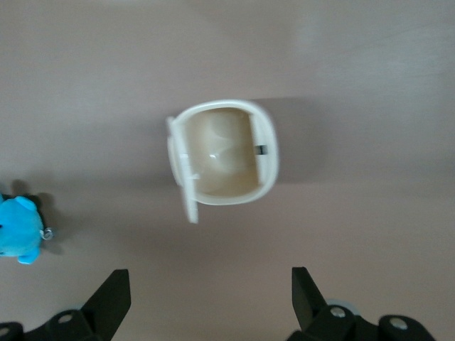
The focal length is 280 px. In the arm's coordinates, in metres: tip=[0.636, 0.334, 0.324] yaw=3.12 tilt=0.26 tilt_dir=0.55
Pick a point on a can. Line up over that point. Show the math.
Can: pixel (264, 152)
Spot straight below the gripper: (267, 152)
Gap right in the picture ≈ 0.009 m
Gap up in the picture ≈ 0.026 m
Picture right, in the arm's axes = (cos(yaw), sin(yaw)) = (cos(3.12), sin(3.12)) = (-1.000, 0.022)
Picture up, in the arm's axes = (-sin(yaw), cos(yaw)) = (-0.022, -1.000)
Move = gap right × picture right + gap up × picture up = 0.009 × (-1.000, 0.022) + 0.026 × (-0.022, -1.000) = (-0.010, -0.026) m
Goal = tip + move = (0.636, 0.334) + (-0.010, -0.026) = (0.626, 0.308) m
Distance to move = √((-0.010)² + (-0.026)²) = 0.028 m
Lined up before moving (within 0.02 m)? 0.028 ≥ 0.02, so no
